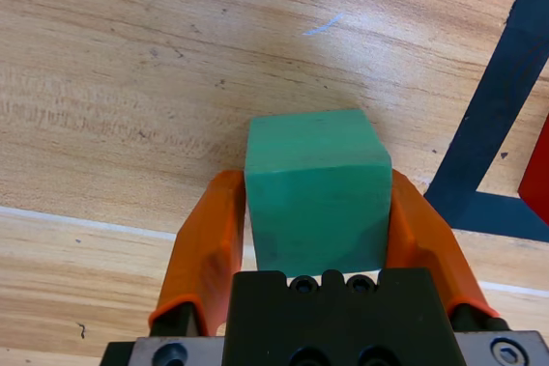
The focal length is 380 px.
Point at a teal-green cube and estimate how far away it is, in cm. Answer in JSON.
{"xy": [317, 167], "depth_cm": 9.9}
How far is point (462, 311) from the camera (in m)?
0.083
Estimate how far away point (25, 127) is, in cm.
13.6
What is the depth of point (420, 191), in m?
0.155
